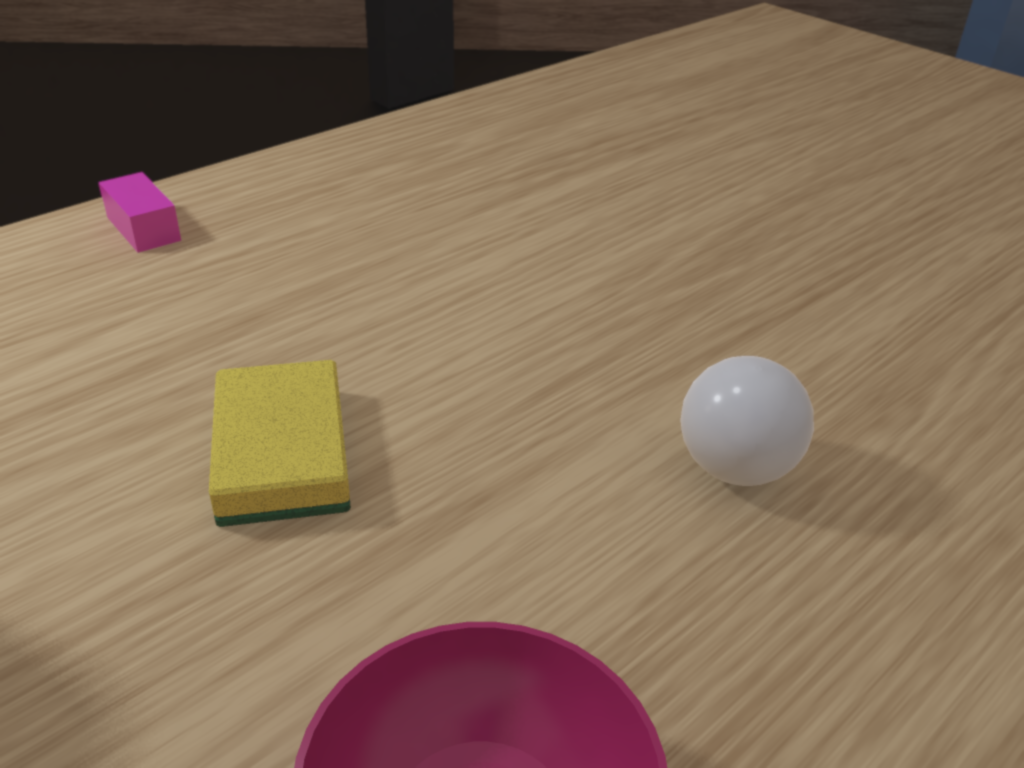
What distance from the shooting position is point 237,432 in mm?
493

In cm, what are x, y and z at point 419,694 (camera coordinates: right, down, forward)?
(-3.6, 12.1, 37.9)

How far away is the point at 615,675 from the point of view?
0.365 meters

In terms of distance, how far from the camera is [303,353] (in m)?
0.591

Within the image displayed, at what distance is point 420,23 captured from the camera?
2497 mm

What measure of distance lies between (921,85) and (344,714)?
0.914 meters

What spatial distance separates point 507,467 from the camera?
51.5 cm

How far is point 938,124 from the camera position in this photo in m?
0.919

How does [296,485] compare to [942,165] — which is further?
[942,165]

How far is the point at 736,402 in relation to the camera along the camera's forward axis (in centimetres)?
47.1

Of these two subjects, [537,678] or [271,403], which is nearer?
[537,678]

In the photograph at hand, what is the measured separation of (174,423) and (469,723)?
0.253 metres

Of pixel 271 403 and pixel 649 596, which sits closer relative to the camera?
pixel 649 596

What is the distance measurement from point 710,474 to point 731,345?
0.137 m

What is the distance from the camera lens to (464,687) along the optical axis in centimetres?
38.4

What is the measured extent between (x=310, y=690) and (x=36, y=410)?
0.253 metres

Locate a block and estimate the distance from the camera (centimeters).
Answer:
(140, 212), 66.7 centimeters

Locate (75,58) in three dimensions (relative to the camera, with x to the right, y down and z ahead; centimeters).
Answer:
(-125.0, -93.2, 278.1)
